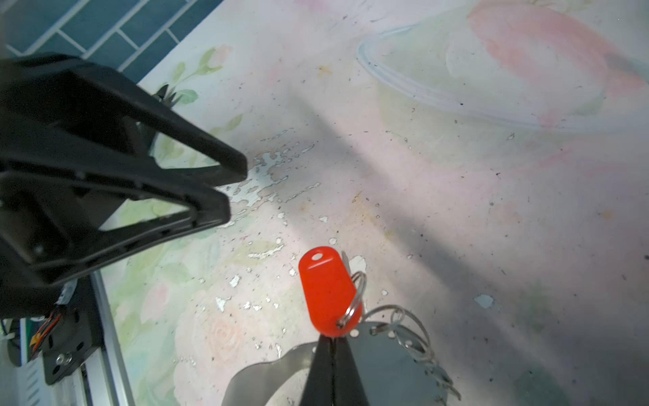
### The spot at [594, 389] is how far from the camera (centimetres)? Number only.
14

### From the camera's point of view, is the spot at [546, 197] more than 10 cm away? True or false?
true

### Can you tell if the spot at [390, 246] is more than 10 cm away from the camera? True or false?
true

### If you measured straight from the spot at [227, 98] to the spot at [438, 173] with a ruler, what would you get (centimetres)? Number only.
30

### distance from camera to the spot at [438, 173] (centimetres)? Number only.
21

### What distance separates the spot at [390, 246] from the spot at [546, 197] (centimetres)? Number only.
13

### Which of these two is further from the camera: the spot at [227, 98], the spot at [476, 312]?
spot at [227, 98]

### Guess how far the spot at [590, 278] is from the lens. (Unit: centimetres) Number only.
16

